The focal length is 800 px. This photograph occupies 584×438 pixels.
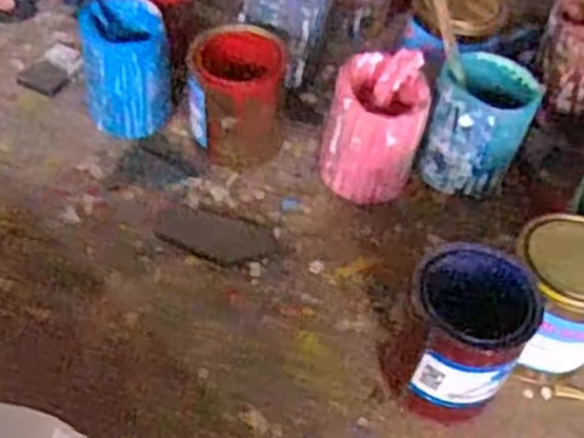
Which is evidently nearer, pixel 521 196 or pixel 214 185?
pixel 214 185

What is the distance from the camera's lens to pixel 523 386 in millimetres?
784

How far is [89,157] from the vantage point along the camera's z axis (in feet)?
3.05

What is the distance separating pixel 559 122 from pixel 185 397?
555mm

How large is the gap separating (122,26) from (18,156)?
0.20 m

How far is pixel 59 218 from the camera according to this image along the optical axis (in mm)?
873

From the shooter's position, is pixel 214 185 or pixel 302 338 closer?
pixel 302 338

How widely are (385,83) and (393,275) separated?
20.0 centimetres

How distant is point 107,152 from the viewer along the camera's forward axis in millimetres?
931

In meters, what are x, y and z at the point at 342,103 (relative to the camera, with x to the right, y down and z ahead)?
(0.051, -0.118, 0.831)

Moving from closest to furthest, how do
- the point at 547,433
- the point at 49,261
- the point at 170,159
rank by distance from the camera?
the point at 547,433, the point at 49,261, the point at 170,159

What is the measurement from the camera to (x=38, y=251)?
845 mm

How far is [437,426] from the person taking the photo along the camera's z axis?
0.75 meters

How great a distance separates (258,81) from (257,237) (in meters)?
0.18

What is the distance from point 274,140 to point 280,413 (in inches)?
12.68

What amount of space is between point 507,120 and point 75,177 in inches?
18.88

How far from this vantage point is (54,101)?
0.98m

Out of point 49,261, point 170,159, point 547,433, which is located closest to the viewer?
point 547,433

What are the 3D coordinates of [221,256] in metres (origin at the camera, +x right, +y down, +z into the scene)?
(-0.076, 0.040, 0.851)

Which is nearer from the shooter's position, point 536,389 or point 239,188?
point 536,389

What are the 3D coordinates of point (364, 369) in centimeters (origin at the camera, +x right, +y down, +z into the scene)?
(7.0, 14.6, 78.6)

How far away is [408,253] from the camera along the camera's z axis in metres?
0.86

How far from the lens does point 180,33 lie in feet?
3.35
